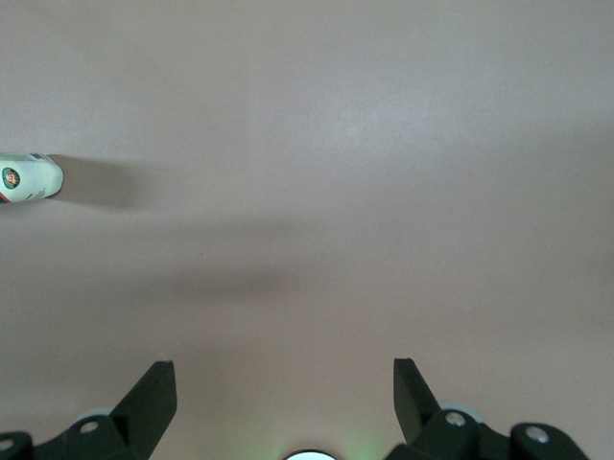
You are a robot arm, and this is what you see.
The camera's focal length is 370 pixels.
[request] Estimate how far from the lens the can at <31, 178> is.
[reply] 53.0 centimeters
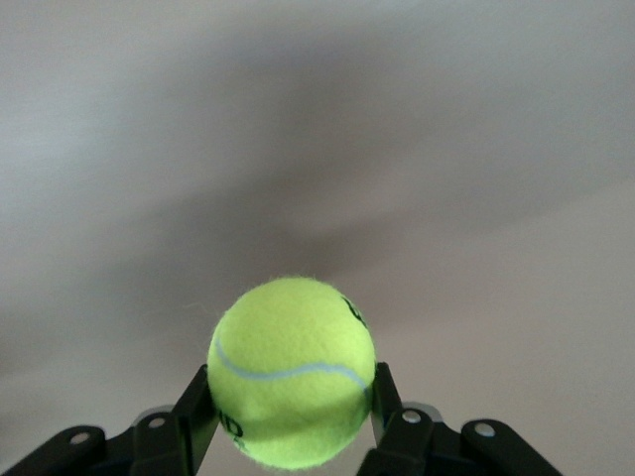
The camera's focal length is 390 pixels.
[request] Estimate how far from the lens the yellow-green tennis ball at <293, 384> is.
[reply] 11.9 centimeters
